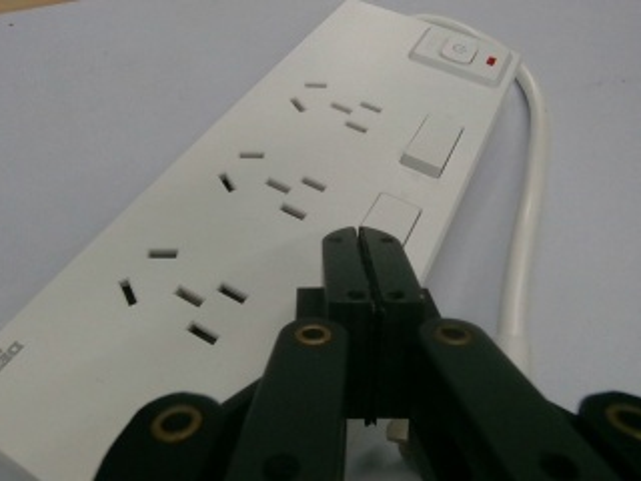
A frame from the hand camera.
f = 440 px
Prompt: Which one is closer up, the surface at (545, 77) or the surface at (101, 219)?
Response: surface at (101, 219)

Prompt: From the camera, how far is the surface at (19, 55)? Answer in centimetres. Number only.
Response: 20.4

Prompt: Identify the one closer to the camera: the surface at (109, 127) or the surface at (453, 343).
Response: surface at (453, 343)

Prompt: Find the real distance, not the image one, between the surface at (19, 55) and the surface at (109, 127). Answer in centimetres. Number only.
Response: 7.3

